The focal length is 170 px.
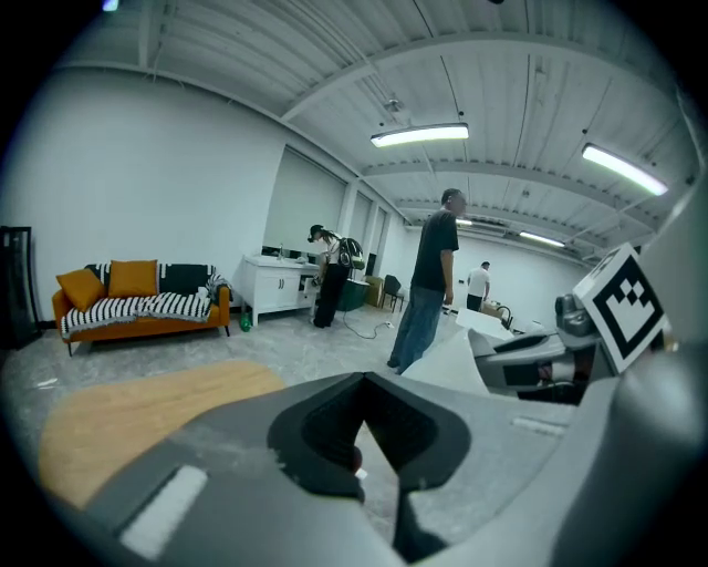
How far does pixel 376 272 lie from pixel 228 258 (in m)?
3.528

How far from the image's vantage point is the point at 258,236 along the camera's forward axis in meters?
1.949

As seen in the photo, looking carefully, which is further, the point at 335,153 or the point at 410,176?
the point at 410,176

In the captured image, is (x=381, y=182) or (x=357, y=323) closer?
(x=357, y=323)

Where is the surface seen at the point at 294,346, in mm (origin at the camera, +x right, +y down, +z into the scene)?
(-651, 591, 1601)

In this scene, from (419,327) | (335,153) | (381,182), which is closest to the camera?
(419,327)

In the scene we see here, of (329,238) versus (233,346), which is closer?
(233,346)

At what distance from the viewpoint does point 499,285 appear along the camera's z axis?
369.3 centimetres

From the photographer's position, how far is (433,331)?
126.5 cm

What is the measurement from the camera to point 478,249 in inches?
156.42

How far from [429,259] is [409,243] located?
4191mm

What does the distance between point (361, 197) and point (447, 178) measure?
1.836m

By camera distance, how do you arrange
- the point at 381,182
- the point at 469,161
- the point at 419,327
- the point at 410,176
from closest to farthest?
the point at 419,327
the point at 469,161
the point at 410,176
the point at 381,182

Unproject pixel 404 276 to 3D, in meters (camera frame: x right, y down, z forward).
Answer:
(1.449, -0.382, 5.165)

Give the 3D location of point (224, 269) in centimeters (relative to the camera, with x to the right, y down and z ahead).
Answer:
(-163.5, -22.9, 170.8)

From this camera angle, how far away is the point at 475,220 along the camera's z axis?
11.711 feet

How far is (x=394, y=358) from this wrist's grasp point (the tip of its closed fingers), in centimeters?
160.5

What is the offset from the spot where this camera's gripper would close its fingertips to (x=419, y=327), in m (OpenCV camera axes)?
(0.474, 0.252, 1.143)

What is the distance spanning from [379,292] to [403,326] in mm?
2130

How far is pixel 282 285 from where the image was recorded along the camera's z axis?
196.1 centimetres

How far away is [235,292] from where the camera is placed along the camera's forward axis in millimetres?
1880

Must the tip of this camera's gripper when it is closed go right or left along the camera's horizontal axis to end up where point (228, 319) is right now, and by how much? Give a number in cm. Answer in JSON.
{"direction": "left", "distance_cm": 125.0}

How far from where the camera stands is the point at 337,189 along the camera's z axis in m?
2.939

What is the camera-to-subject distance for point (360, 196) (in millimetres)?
3437

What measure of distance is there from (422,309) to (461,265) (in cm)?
392.4

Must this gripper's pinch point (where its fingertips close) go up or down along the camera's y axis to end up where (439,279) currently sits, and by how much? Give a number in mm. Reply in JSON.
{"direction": "up", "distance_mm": 119}

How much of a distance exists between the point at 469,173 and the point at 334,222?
243.0 cm
